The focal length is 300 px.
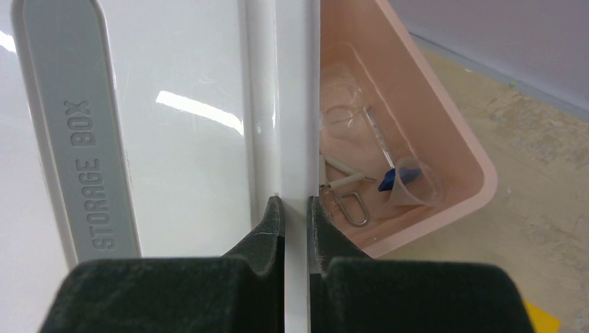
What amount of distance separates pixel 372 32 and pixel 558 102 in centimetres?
30.2

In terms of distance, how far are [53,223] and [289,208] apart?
122mm

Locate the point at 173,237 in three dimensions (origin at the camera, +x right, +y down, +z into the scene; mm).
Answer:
(-65, 34, 155)

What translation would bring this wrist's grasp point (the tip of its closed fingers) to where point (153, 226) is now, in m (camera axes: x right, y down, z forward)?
(-0.073, 0.013, 0.003)

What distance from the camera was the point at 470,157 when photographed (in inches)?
10.92

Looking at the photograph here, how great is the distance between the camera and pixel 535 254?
1.254ft

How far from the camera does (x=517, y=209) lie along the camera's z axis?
0.397 m

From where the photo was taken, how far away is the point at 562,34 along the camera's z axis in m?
0.358

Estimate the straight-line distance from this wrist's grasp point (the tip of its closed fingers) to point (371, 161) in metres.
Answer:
0.291

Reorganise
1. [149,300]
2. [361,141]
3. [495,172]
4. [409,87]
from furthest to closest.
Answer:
[361,141] > [409,87] > [495,172] > [149,300]

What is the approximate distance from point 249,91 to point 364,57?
12.11 inches

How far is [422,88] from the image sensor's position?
30.7cm

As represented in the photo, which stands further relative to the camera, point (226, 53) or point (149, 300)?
point (226, 53)

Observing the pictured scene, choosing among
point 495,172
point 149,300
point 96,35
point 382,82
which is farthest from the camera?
point 382,82

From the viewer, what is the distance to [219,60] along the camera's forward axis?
135 mm

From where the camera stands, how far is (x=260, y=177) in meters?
0.149

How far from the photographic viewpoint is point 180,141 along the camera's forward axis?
14.2cm

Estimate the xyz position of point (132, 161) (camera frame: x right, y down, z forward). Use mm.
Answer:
(-81, -5, 144)

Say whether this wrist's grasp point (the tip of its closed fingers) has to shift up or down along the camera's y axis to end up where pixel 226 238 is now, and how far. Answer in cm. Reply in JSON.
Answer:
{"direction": "down", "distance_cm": 1.9}

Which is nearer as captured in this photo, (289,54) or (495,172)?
(289,54)

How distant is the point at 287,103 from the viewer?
0.138 meters

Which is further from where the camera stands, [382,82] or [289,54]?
[382,82]

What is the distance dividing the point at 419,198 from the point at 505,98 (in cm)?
22.4

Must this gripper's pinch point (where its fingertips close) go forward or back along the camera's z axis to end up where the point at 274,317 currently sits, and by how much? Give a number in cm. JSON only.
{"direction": "back", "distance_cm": 8.8}

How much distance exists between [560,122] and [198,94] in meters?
0.503

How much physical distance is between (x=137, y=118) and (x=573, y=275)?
0.503 metres

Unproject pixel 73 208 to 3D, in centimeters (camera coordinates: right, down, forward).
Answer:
(-11.3, 1.8, 14.9)
